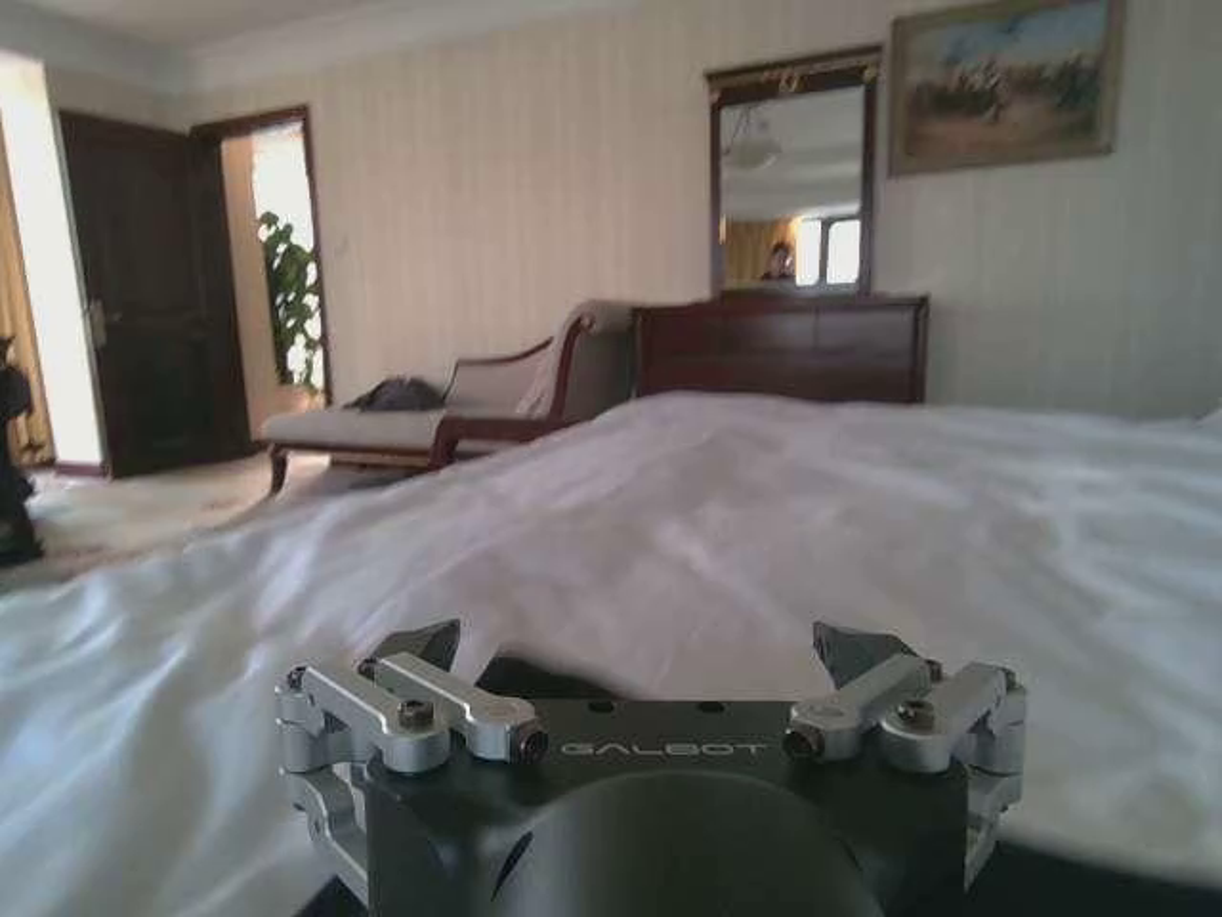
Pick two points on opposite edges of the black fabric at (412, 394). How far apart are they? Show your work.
True size ≈ 40.7 cm
Opposite edges: (363, 394), (442, 394)
Size in pixels = 442 - 363 = 79 px
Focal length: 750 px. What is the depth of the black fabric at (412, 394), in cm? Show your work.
Depth = focal length * true size / size in pixels = 750 * 40.7 / 79 = 386.4 cm
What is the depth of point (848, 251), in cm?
318.9
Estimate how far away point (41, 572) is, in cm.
265.6
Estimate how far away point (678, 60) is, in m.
3.375
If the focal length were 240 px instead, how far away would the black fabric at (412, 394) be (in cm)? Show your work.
Depth = focal length * true size / size in pixels = 240 * 40.7 / 79 = 123.6 cm
